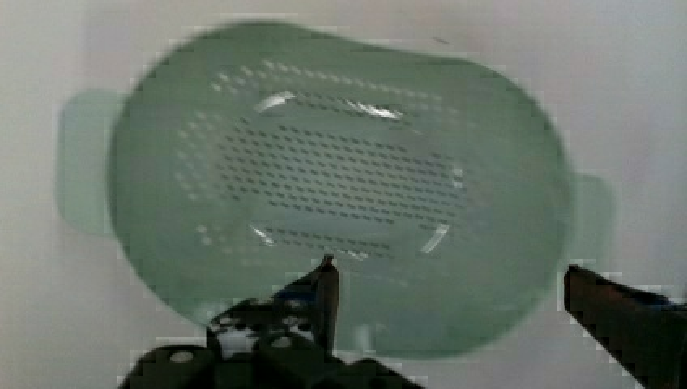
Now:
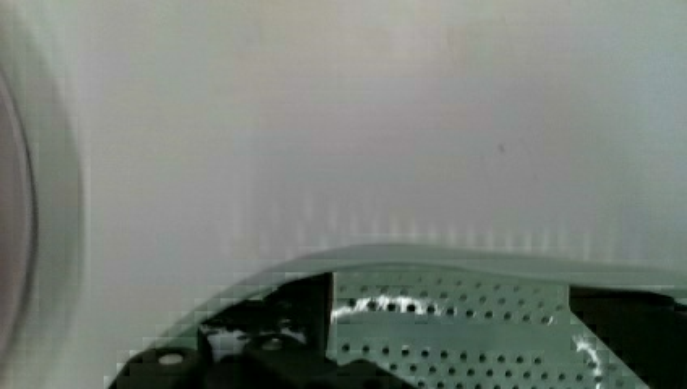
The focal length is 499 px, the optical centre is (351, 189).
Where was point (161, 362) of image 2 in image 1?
on the gripper
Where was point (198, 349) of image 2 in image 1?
on the gripper
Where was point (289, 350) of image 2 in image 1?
on the gripper
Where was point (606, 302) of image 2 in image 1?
on the gripper
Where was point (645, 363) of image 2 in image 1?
on the gripper
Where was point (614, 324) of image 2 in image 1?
on the gripper
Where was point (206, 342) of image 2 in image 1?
on the gripper
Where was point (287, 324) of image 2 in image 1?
on the gripper
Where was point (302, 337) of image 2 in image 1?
on the gripper
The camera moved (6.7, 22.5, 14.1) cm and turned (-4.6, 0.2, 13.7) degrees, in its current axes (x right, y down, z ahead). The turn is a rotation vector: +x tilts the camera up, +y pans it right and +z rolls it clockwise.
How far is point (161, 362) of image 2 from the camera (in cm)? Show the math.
Match in image 1: it moves with the camera, so can't triangulate
Depth ≈ 9.7 cm
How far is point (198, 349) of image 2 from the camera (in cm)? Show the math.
Match in image 1: it moves with the camera, so can't triangulate
Depth ≈ 10.3 cm
